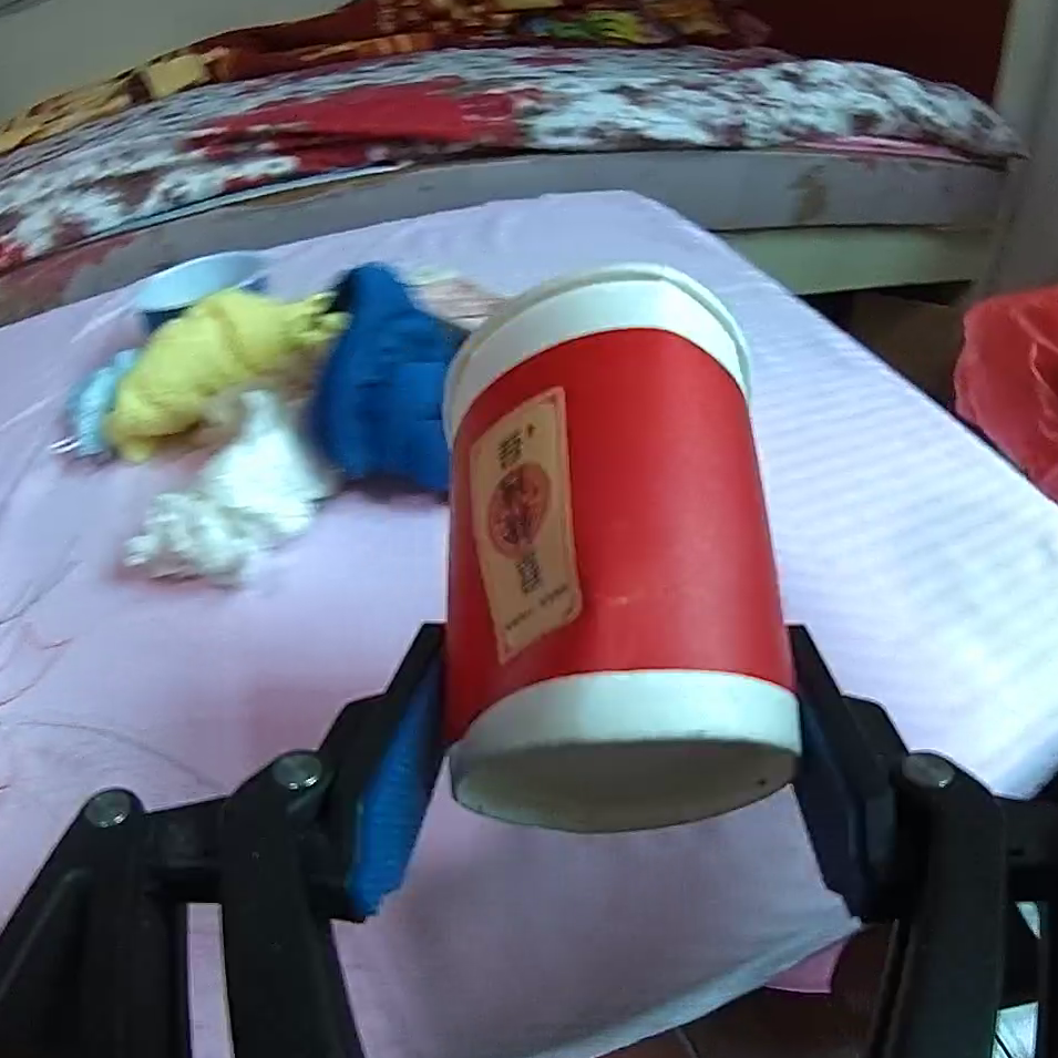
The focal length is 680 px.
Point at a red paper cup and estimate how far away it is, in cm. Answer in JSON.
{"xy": [619, 678], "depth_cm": 7.9}
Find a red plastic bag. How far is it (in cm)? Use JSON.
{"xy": [1038, 353], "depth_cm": 13.1}
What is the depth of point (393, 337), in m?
0.23
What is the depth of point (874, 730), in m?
0.08
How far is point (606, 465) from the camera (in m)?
0.09
